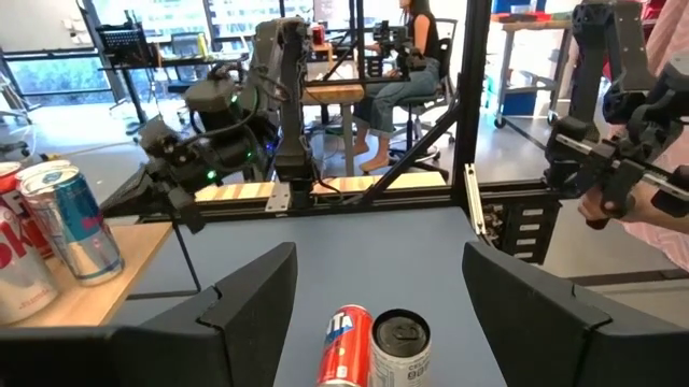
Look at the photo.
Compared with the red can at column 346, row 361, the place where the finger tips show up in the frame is higher.
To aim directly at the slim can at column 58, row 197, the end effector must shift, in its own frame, down.
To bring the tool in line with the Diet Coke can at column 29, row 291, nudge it left.
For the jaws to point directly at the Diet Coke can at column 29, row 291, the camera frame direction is down.
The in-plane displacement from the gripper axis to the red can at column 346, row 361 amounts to 13 millimeters to the left and 249 millimeters down.
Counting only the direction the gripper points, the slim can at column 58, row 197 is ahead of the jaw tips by 228 millimeters.
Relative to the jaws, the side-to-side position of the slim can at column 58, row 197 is 302 millimeters to the left.
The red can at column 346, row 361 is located 321 millimeters from the end effector's fingertips.
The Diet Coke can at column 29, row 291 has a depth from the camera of 350 millimeters.
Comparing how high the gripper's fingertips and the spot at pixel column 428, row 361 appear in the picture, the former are higher.
